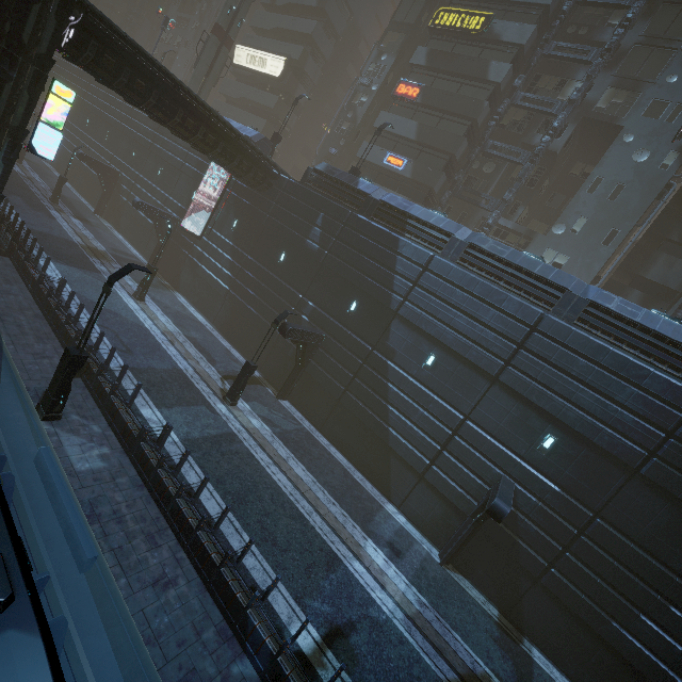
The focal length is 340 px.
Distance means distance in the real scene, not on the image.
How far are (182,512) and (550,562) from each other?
47.6ft

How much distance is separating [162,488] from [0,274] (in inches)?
573

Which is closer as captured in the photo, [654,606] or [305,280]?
[654,606]

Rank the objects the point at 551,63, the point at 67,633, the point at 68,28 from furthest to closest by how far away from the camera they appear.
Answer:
the point at 551,63 → the point at 68,28 → the point at 67,633

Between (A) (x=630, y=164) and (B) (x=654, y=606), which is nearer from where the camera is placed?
(B) (x=654, y=606)

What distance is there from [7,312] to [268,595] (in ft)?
49.8

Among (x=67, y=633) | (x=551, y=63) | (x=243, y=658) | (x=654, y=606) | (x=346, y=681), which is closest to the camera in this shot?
(x=67, y=633)

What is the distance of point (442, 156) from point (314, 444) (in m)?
25.5

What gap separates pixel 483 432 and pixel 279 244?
55.9 ft

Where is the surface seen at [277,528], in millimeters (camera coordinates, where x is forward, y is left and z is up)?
(12102, 2250, -6637)

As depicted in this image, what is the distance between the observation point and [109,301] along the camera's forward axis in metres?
20.0

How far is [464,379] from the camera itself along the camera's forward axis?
16672 mm

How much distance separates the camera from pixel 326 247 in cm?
2117

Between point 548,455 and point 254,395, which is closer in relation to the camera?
point 548,455

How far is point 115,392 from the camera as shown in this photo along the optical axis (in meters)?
12.1

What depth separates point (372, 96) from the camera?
33969mm

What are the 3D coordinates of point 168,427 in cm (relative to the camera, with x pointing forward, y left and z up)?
(1165, 588, -297)

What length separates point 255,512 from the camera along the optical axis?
1218 cm

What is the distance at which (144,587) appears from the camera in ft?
27.0

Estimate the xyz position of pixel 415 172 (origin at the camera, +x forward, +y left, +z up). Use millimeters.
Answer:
(29281, -6360, 14503)

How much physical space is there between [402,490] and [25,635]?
55.1 feet

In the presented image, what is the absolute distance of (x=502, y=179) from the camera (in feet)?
98.0

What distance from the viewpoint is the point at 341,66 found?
44625 millimetres
